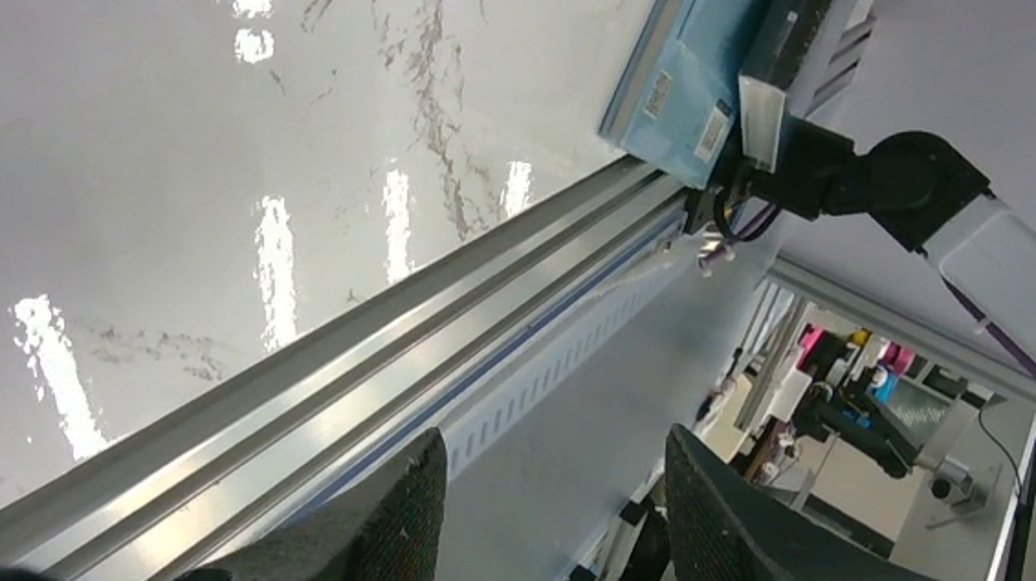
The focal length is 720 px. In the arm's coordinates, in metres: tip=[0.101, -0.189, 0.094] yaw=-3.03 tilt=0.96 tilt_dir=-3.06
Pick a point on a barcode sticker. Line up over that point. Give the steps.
Barcode sticker: at (661, 94)
Going straight down, the gripper lands at: (256, 251)
Gap right in the image ≈ 0.198 m
Gap up in the image ≈ -0.057 m, ignoring height (the point only appears above the landing spot because of the viewpoint)
Image right, in the arm's axes = (cos(yaw), sin(yaw)) = (cos(-3.03), sin(-3.03)) = (-0.994, -0.111)
Image up, in the arm's axes = (-sin(yaw), cos(yaw)) = (0.111, -0.994)
Move = gap right * image right + gap up * image up = 0.198 * (-0.994, -0.111) + (-0.057) * (0.111, -0.994) = (-0.203, 0.035) m
Target = tip + move = (0.101, -0.189) + (-0.203, 0.035) = (-0.102, -0.154) m
Distance to move = sqrt((-0.203)^2 + 0.035^2) = 0.206 m
Already lined up (within 0.02 m)? 0.206 >= 0.02, so no
